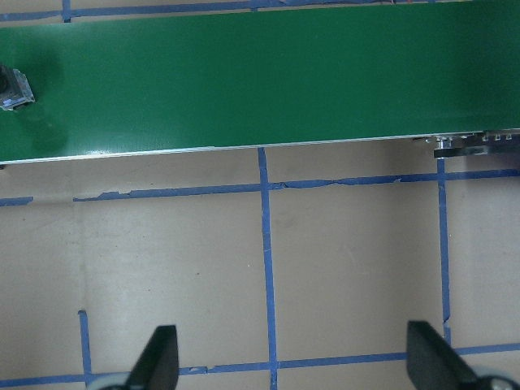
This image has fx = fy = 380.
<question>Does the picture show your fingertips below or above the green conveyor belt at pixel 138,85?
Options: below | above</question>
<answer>below</answer>
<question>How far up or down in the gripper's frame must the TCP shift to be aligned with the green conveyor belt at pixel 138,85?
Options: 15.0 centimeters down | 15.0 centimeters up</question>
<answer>15.0 centimeters up</answer>
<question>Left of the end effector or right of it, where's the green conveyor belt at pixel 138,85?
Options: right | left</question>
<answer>left</answer>
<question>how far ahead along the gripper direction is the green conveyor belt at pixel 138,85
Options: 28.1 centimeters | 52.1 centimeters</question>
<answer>28.1 centimeters</answer>
